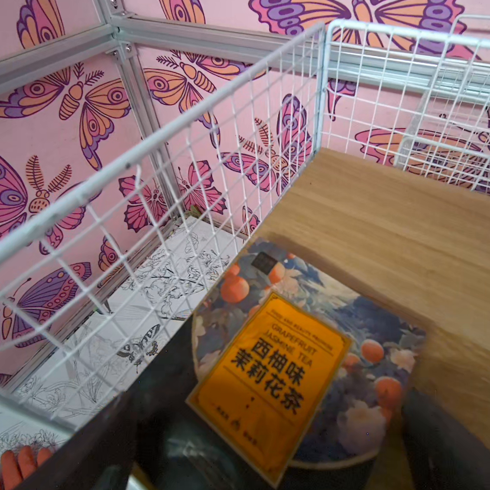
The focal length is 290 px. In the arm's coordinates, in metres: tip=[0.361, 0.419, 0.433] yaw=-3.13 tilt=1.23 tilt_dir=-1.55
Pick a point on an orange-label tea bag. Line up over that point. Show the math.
Orange-label tea bag: pixel (279, 362)
Spot straight below the gripper: (270, 411)
Offset right in the image ≈ 0.003 m
Offset up in the image ≈ 0.015 m
Image right, in the arm's axes = (cos(yaw), sin(yaw)) = (cos(-3.13), sin(-3.13)) = (-1.000, -0.012)
Image up, in the arm's axes = (-sin(yaw), cos(yaw)) = (0.012, -1.000)
Move = offset right × image right + offset up × image up = 0.003 × (-1.000, -0.012) + 0.015 × (0.012, -1.000) = (-0.003, -0.015) m
New position = tip + move = (0.361, 0.419) + (-0.003, -0.015) = (0.358, 0.404) m
Distance to move = √((-0.003)² + (-0.015)²) = 0.015 m
Lined up to begin with (within 0.02 m)? 0.015 < 0.02, so yes
